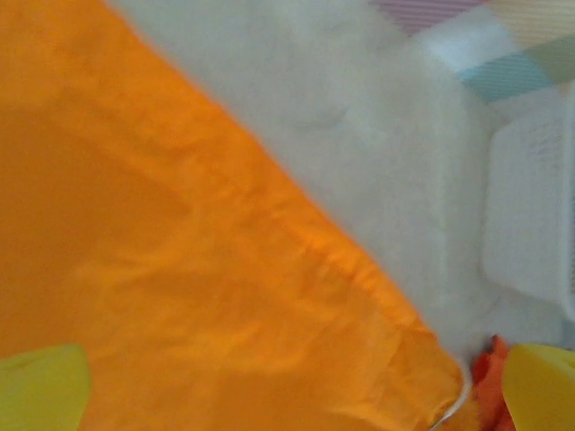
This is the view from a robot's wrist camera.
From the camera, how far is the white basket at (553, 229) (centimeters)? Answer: 41.3
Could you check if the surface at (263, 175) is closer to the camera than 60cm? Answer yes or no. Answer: yes
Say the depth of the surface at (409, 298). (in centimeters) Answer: 40.8
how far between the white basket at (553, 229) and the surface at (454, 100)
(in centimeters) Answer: 17.8
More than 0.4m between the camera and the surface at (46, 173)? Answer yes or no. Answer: no
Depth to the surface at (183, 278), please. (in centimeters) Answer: 23.8
